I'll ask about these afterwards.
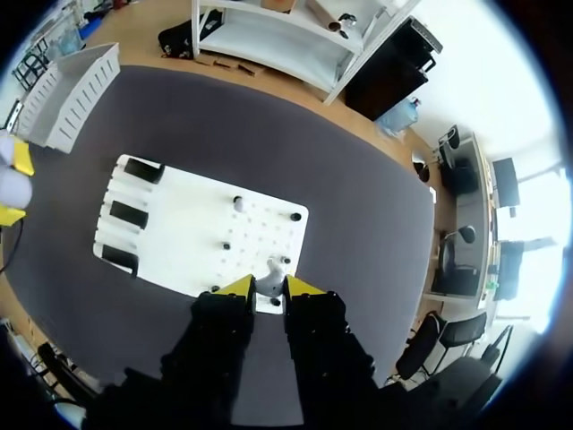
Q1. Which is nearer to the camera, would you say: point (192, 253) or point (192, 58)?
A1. The closer one is point (192, 253).

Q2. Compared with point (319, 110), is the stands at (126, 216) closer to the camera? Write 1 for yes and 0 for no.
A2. 1

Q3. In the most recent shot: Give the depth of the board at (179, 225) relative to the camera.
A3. Somewhere near 220 mm.

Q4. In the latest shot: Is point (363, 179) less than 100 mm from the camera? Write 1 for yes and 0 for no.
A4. 0

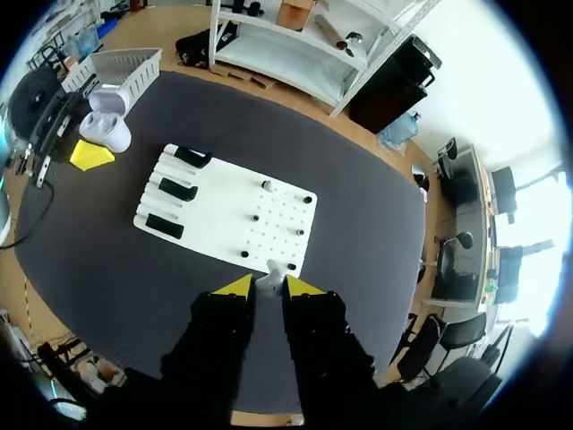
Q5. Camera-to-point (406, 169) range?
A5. Depth: 1557 mm.

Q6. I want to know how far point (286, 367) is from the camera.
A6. It's 265 mm away.

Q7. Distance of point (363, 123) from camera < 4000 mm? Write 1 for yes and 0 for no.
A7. 1

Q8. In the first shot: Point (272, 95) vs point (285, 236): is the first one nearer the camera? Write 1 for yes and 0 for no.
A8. 0

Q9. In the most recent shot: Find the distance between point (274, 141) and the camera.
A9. Depth: 355 mm.

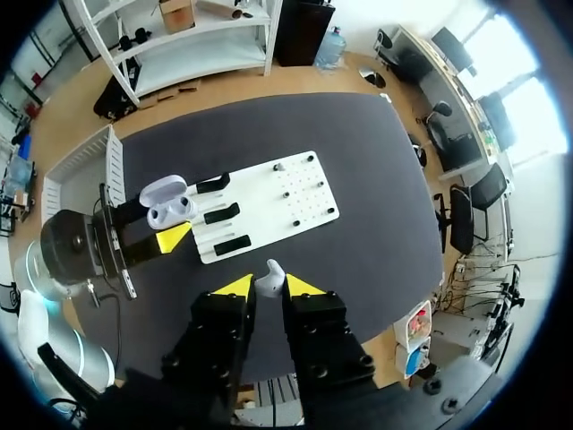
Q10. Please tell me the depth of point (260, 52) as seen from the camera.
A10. The camera is 1175 mm from point (260, 52).

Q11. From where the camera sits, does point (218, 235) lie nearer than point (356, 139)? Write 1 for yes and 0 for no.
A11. 1

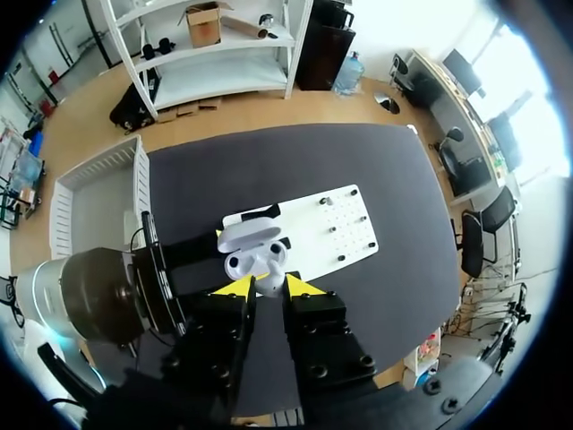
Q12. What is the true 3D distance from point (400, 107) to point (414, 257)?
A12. I get 2162 mm.

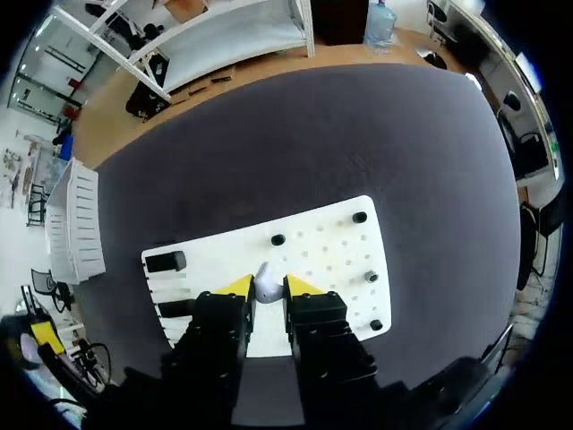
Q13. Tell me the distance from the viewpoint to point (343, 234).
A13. It's about 175 mm away.

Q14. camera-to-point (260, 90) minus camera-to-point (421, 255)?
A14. My estimate is 50 mm.

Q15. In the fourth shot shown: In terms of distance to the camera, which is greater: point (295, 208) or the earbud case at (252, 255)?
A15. I think point (295, 208).

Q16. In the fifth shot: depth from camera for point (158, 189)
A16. Approximately 226 mm.

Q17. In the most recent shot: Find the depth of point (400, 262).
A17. 165 mm or so.

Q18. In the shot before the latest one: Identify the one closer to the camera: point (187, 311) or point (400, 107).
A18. Looks like point (187, 311).

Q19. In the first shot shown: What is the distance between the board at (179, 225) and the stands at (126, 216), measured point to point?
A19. ~73 mm

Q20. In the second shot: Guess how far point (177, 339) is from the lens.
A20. That's 233 mm.

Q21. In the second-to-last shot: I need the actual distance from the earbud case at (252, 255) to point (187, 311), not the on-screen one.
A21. approx 80 mm

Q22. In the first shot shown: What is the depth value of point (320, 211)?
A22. It's roughly 281 mm from the lens.

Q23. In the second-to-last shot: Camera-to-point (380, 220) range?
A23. Point (380, 220) sits about 388 mm away.

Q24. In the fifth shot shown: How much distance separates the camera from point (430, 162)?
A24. About 166 mm from the camera.

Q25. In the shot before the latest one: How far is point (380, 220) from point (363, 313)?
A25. It's about 211 mm.

